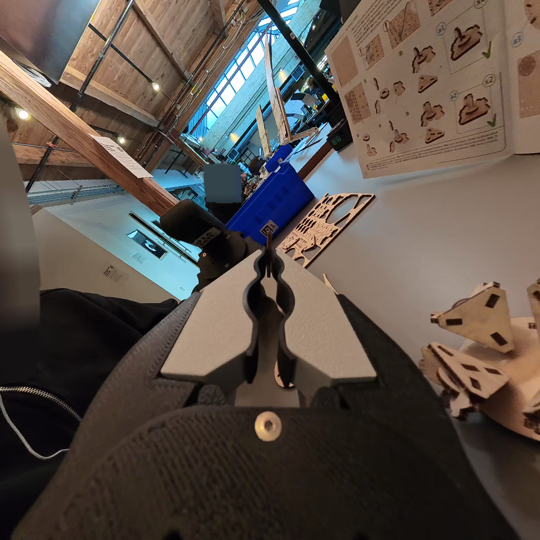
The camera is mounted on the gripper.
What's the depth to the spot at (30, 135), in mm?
The camera is 3120 mm from the spot at (30, 135).
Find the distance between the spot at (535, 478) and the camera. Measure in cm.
Close to 8.2 cm.
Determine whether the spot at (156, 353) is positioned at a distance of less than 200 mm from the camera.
yep
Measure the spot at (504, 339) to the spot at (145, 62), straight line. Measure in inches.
Just about 225.9 in.
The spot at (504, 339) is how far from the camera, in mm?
Roughly 102 mm from the viewpoint.
